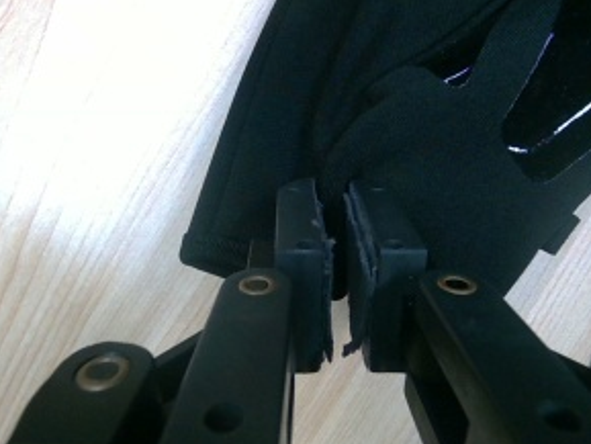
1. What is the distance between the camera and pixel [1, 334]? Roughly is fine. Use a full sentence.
Pixel [1, 334] has a depth from the camera of 16 cm.
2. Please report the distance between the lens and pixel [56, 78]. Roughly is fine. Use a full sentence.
Pixel [56, 78] has a depth from the camera of 16 cm.
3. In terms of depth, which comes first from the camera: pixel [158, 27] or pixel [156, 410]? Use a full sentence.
Comparing pixel [158, 27] and pixel [156, 410], the smaller distance from the camera belongs to pixel [156, 410].
